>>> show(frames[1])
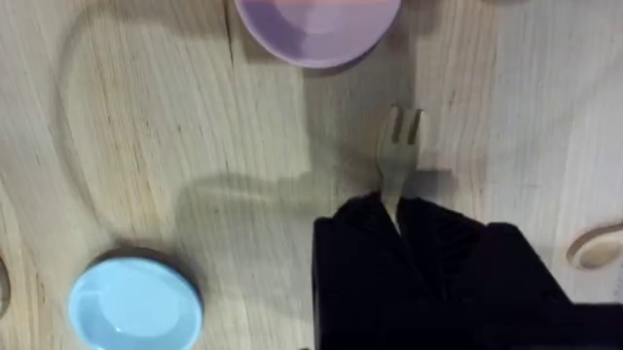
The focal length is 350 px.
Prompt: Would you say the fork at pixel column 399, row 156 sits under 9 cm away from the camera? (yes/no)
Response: No.

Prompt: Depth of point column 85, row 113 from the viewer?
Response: 19 cm, roughly.

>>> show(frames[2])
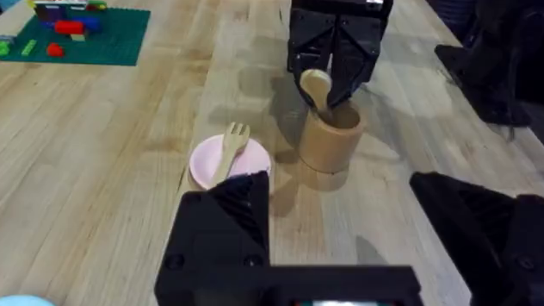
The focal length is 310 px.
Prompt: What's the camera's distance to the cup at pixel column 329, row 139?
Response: Close to 30 cm.

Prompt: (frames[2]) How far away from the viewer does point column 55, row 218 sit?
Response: Around 26 cm.

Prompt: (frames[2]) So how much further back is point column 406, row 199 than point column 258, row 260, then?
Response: By about 22 cm.

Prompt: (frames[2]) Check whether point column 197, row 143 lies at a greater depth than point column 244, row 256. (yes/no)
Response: Yes.

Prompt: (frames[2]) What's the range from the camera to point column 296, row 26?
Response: 31 cm, roughly.

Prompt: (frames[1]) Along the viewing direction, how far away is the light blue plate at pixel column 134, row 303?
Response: It's roughly 22 cm from the lens.

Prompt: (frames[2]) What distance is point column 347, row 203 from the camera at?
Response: It's roughly 31 cm from the lens.

